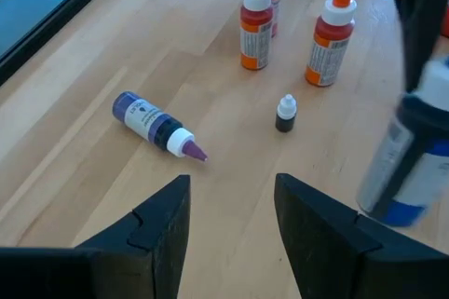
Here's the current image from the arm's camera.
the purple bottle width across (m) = 0.033
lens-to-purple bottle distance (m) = 0.306
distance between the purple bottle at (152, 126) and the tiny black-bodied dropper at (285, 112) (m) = 0.133
